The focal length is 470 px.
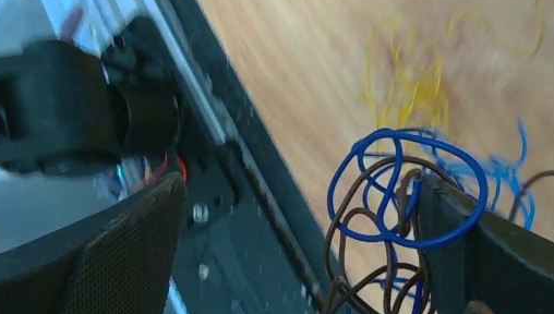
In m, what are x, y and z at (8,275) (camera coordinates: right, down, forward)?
(-0.039, 0.017, 0.074)

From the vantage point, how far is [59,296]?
0.08 metres

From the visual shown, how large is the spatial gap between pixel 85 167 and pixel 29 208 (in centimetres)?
27.5

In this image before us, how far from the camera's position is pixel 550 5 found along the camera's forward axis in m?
0.25

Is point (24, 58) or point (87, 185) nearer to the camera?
point (24, 58)

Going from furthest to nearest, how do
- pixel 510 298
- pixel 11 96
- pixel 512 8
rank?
pixel 11 96
pixel 512 8
pixel 510 298

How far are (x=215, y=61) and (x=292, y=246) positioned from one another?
0.556ft

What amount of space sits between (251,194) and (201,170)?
49 mm

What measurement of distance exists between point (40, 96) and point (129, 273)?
0.22 meters

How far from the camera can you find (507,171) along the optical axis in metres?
0.28

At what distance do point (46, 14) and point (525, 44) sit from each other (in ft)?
1.56

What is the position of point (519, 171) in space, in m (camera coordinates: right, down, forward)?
(0.147, 0.009, 0.271)

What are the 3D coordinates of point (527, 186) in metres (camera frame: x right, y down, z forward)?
(0.150, 0.018, 0.270)

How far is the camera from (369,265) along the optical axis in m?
0.33

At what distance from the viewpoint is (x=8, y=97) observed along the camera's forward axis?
29.4 centimetres

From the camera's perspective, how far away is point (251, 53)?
0.37 metres

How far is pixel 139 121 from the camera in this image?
1.178ft

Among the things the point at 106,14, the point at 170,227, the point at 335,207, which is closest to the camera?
the point at 170,227

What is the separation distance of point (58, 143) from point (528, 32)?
0.29 m

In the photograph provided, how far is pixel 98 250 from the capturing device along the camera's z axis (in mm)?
94

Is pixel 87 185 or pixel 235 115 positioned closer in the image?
pixel 235 115

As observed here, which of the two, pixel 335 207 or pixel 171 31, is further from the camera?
pixel 171 31

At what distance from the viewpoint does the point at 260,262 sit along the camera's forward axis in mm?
382
